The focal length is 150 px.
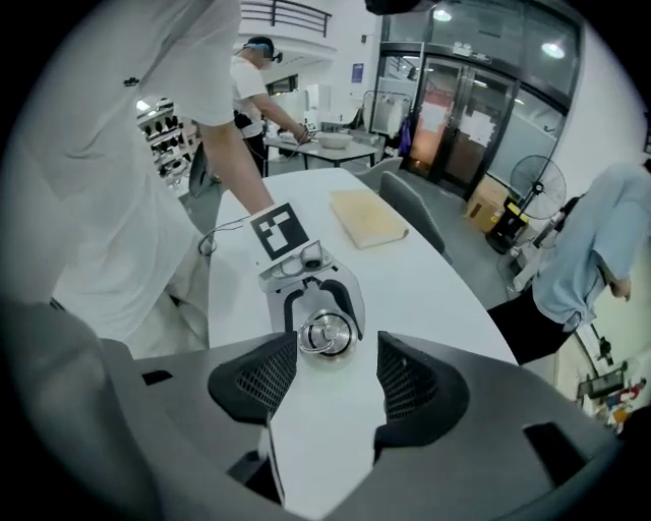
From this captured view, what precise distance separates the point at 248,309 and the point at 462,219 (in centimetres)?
297.7

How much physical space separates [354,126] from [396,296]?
13.414ft

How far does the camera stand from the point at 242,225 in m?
0.481

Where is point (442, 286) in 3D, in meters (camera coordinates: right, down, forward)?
(0.299, 0.071, 0.360)

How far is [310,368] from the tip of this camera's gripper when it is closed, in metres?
0.211

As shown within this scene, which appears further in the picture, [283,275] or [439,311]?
[439,311]

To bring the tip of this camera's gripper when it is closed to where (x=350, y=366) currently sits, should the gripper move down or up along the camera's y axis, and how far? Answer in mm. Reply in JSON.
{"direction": "down", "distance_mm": 149}

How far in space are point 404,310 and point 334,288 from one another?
0.717 ft

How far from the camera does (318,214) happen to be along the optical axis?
53.3cm

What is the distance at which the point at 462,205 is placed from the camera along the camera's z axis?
229.8cm

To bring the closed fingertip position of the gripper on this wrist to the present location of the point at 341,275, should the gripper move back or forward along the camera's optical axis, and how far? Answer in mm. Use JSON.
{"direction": "forward", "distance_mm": 88}

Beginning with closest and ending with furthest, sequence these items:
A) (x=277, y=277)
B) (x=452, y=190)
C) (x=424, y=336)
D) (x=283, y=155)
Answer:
1. (x=277, y=277)
2. (x=424, y=336)
3. (x=452, y=190)
4. (x=283, y=155)

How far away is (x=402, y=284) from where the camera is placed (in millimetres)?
368

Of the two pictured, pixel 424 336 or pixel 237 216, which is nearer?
pixel 424 336

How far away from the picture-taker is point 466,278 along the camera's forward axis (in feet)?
4.576

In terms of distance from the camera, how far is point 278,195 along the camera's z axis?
0.609 metres

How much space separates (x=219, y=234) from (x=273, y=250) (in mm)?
441

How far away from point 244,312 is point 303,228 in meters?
0.265

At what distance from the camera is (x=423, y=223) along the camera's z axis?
1.796 ft

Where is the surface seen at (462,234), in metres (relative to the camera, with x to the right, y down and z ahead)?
(1.873, -0.371, 1.811)

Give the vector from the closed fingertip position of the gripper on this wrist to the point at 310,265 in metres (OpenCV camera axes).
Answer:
(-0.018, -0.047, 0.069)

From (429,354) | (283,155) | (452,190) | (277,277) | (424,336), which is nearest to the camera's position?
(429,354)

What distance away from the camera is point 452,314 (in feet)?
1.024

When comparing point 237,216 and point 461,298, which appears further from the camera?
point 237,216

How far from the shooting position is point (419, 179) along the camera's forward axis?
277.2 centimetres

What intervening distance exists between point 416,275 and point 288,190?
60.4 cm

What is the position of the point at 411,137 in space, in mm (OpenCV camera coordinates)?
(1690, -2627, 2552)
